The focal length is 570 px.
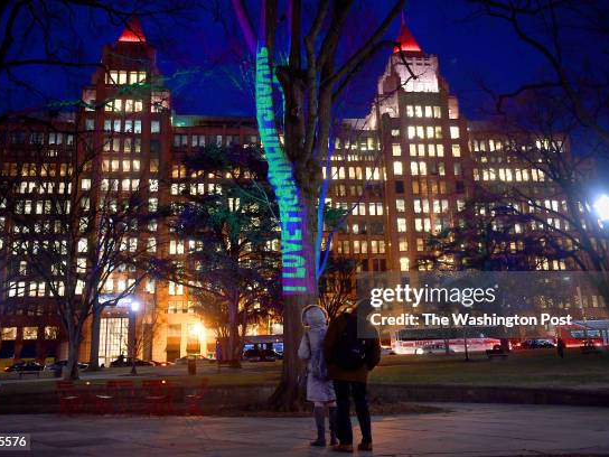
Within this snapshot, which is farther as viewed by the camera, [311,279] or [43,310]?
[43,310]

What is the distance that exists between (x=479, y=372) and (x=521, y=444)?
18973 millimetres

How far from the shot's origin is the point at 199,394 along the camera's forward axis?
1372cm

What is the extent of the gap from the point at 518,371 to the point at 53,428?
2022 centimetres

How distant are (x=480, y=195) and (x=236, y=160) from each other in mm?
14208

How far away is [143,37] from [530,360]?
100 ft

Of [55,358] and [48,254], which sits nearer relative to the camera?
[48,254]

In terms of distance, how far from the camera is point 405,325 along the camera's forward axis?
7948 centimetres

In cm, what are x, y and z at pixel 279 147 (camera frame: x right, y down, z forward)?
(-54, -174, 1222)

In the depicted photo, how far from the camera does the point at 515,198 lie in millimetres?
29582

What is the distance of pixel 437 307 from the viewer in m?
59.3

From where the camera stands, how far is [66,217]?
86.2 ft

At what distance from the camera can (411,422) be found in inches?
363

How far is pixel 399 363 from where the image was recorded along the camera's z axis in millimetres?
38574

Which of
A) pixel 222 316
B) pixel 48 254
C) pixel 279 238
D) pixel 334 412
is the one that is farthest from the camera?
pixel 222 316

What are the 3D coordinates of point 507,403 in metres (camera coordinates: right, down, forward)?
(4.76, 4.10, 13.45)

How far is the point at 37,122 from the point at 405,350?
61.6m

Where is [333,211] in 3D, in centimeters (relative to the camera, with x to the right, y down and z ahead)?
(161, -98, 3234)

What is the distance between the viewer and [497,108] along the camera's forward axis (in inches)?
767

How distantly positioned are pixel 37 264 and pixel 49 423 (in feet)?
63.8

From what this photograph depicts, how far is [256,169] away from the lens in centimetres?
3374

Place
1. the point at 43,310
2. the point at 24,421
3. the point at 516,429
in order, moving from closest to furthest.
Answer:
1. the point at 516,429
2. the point at 24,421
3. the point at 43,310

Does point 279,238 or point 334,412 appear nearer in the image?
point 334,412
